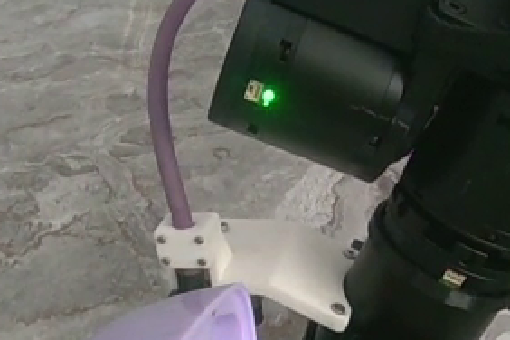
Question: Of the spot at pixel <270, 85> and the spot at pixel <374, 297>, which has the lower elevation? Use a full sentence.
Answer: The one that's lower is the spot at pixel <374, 297>.

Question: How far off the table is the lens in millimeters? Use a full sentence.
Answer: The lens's height over the table is 302 mm.

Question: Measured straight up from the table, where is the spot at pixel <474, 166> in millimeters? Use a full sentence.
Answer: Measured up from the table, the spot at pixel <474, 166> is at 190 mm.

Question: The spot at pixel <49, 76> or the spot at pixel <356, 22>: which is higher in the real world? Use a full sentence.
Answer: The one that's higher is the spot at pixel <356, 22>.

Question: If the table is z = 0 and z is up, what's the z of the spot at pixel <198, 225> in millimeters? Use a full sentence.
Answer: Measured up from the table, the spot at pixel <198, 225> is at 117 mm.

